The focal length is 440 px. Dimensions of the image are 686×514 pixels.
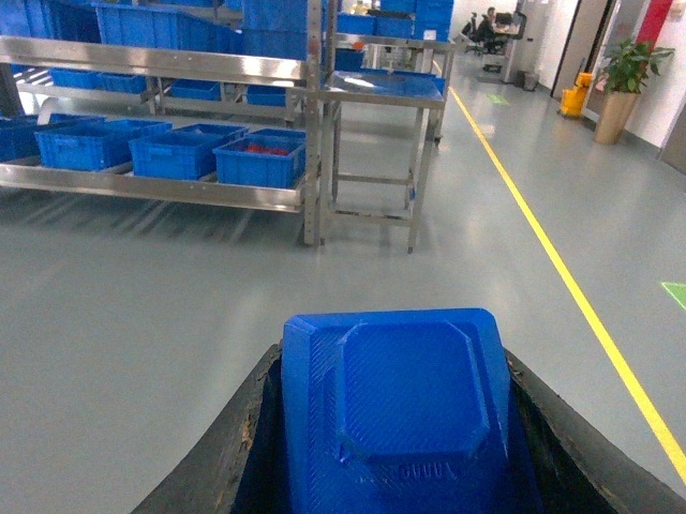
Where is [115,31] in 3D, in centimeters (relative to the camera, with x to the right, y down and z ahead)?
(-95.5, -94.6, 172.7)

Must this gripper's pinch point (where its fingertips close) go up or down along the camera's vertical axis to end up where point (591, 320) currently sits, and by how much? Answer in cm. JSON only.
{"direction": "down", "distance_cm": 21.4}

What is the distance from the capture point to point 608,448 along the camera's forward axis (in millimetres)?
67

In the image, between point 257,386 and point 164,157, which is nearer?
point 257,386

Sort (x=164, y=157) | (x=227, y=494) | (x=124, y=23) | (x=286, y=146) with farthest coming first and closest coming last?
(x=286, y=146) → (x=164, y=157) → (x=124, y=23) → (x=227, y=494)

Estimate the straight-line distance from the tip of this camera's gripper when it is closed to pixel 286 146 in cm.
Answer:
237.0

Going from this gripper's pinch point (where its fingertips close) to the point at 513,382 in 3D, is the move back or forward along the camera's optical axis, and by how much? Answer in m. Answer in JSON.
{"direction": "back", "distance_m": 0.021}

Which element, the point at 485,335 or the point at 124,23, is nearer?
the point at 485,335

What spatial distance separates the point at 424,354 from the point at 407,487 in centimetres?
2.2

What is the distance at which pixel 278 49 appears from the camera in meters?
2.12

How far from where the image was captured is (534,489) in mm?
75

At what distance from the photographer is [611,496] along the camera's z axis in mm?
60

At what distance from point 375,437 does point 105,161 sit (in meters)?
2.37

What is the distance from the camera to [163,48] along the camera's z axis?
1.70m

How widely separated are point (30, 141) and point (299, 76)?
4.685 feet

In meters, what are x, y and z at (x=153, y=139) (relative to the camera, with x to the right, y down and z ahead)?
(-0.998, -0.638, 2.158)

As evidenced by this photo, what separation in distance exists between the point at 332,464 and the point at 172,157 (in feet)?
7.04

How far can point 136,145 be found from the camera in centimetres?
196.3

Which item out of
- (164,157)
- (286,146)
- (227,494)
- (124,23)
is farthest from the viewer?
(286,146)

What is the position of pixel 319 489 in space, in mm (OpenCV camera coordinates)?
(-6, 37, 71)

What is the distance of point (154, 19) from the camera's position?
66.90 inches

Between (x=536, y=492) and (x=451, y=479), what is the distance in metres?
0.01

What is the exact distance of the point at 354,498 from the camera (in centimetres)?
6.9

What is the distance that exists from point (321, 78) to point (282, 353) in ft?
7.08

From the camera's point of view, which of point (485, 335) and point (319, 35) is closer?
point (485, 335)

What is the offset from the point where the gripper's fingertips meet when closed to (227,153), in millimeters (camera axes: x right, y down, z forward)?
(-570, -530, 1830)

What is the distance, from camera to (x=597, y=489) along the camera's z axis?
0.201ft
